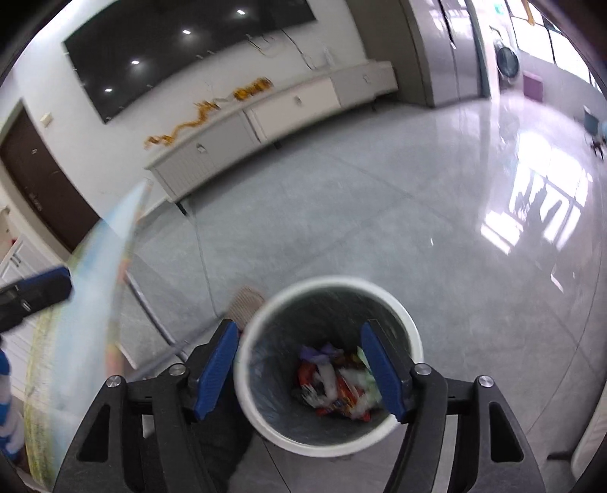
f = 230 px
**I'd like to know the distance between pixel (x=452, y=107) and pixel (x=320, y=224).
A. 1566 mm
B. 12499 mm
C. 3129 mm
D. 6254 mm**
A. 1566 mm

**Along the camera's viewing axis, how much farther is pixel (x=320, y=224) than pixel (x=410, y=393)?
A. 214 mm
B. 407 mm
C. 776 mm
D. 1477 mm**
C. 776 mm

**Pixel (x=404, y=142) and pixel (x=452, y=107): how much farther off is the second one?
A. 113 mm
B. 169 mm
C. 76 mm
D. 253 mm**
B. 169 mm

